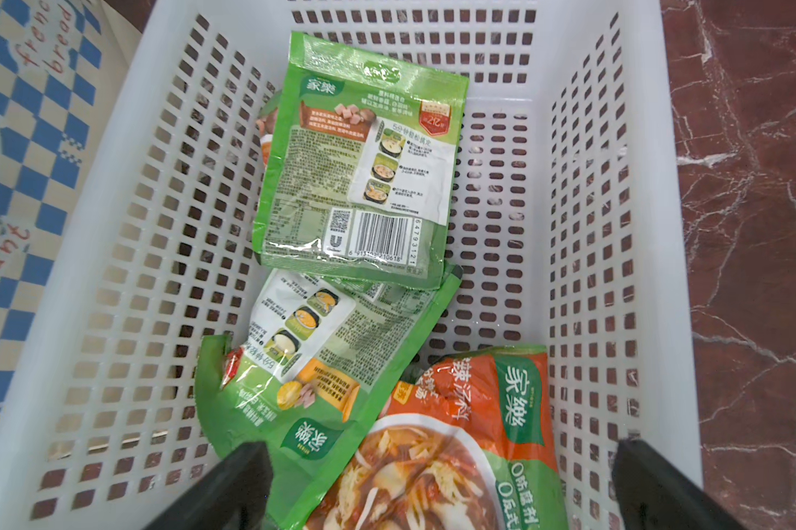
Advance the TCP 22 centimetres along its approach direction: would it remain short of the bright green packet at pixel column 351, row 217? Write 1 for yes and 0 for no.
0
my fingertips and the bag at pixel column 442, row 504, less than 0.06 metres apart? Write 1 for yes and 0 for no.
0
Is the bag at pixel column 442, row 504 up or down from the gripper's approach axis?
Move down.
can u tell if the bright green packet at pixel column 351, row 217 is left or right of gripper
Left, judging by the image.
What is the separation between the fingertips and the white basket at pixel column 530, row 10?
Approximately 241 millimetres.
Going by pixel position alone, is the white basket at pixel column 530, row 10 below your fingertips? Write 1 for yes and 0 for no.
0.
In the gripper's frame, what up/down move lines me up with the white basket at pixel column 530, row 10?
Move 110 millimetres up.
